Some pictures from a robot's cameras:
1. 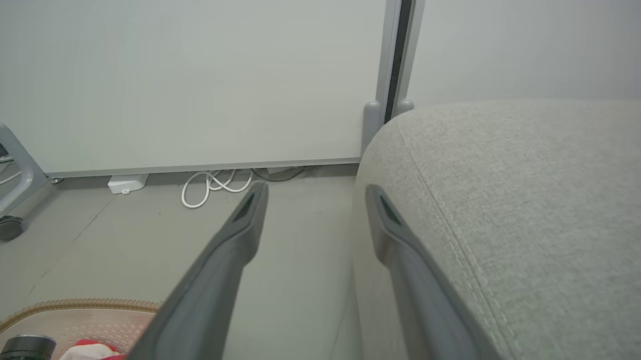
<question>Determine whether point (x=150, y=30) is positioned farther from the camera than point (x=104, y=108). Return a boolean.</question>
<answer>false</answer>
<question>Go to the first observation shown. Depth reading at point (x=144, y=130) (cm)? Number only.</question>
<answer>61.4</answer>
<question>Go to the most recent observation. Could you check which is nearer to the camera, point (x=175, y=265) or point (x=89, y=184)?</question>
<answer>point (x=175, y=265)</answer>
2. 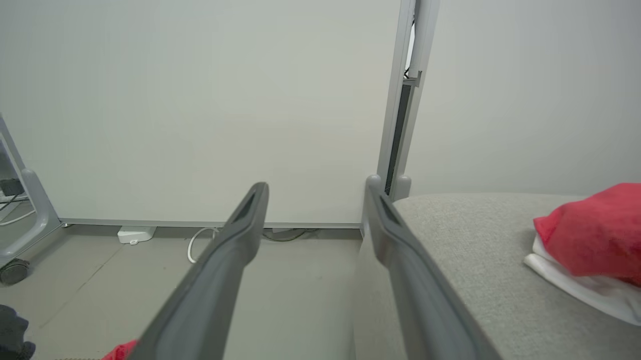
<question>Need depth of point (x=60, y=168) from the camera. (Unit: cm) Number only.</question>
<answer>63.9</answer>
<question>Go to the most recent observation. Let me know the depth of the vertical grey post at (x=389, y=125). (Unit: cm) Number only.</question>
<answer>60.0</answer>
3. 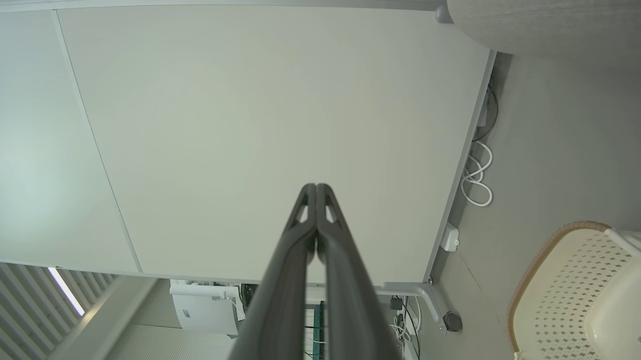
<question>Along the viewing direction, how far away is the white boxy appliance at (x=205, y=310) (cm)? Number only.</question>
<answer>124.1</answer>
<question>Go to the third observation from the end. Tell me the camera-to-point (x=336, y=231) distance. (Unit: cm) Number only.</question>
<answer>59.8</answer>
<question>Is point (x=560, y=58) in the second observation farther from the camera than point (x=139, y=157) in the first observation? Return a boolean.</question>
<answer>false</answer>
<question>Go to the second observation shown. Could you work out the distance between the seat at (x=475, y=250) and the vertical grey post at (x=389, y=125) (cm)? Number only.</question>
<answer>40.6</answer>
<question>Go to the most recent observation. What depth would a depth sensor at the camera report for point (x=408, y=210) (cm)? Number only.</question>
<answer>85.7</answer>
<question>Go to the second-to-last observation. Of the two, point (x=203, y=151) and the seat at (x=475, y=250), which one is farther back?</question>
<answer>point (x=203, y=151)</answer>
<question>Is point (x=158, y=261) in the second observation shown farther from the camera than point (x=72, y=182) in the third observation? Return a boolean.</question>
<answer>false</answer>
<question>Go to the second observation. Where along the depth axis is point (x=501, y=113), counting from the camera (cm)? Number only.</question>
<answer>58.2</answer>
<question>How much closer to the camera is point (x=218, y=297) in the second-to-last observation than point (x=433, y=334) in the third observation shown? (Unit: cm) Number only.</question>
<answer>98.9</answer>
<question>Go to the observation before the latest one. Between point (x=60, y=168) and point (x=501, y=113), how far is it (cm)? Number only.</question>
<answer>115.4</answer>
